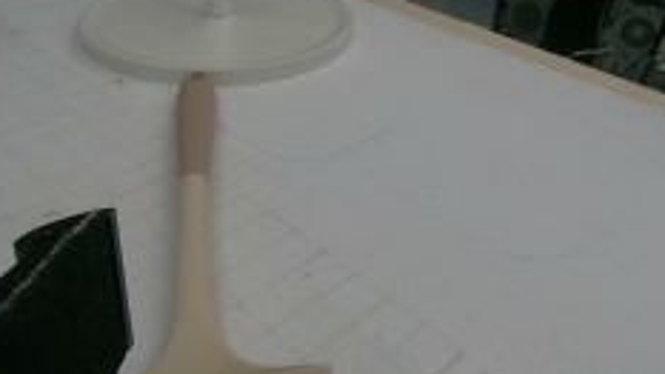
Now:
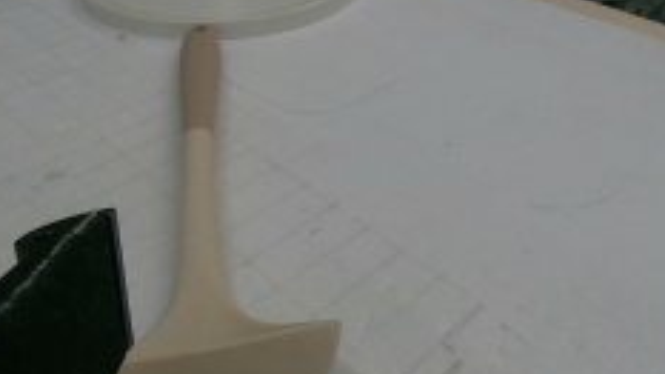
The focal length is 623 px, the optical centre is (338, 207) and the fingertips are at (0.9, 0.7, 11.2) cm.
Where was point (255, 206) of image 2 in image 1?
[248, 251]
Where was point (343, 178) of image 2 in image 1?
[333, 225]
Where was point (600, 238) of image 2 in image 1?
[577, 289]
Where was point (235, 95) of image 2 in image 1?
[229, 141]
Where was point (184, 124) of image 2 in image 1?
[179, 168]
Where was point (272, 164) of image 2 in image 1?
[264, 209]
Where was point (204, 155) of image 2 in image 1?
[198, 199]
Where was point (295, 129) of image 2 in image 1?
[287, 176]
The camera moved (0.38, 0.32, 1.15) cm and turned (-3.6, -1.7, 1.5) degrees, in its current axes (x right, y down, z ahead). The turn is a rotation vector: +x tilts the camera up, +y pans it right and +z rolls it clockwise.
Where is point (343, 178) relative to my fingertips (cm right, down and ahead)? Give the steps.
In image 1: (333, 225)
Lens distortion: small
With the camera's turn undone = (333, 225) rotated by (3.6, 1.7, -1.5) degrees = (351, 186)
Shift in x = 351 − 343 = 8 px, too small to triangulate
Estimated depth ≈ 28.4 cm
Right of the camera = (x − centre x) × depth ÷ focal length = (343 − 338) × 28.4 ÷ 623 = 0.2 cm
Down from the camera = (y − centre y) × depth ÷ focal length = (178 − 207) × 28.4 ÷ 623 = -1.3 cm
Offset = (right, down, depth) − fingertips = (0.2, -1.3, 28.4) − (0.9, 0.7, 11.2) = (-0.7, -2.0, 17.2) cm
Would the fingertips close on that exact spot? no
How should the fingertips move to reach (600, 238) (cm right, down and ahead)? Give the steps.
In image 1: (577, 289)
Lens distortion: small
With the camera's turn undone = (577, 289) rotated by (3.6, 1.7, -1.5) degrees = (599, 244)
Shift in y = 244 − 238 = 6 px, too small to triangulate
Estimated depth ≈ 25.3 cm
Right of the camera = (x − centre x) × depth ÷ focal length = (600 − 338) × 25.3 ÷ 623 = 10.6 cm
Down from the camera = (y − centre y) × depth ÷ focal length = (238 − 207) × 25.3 ÷ 623 = 1.3 cm
Offset = (right, down, depth) − fingertips = (10.6, 1.3, 25.3) − (0.9, 0.7, 11.2) = (9.7, 0.6, 14.1) cm
Would the fingertips close on that exact spot? no
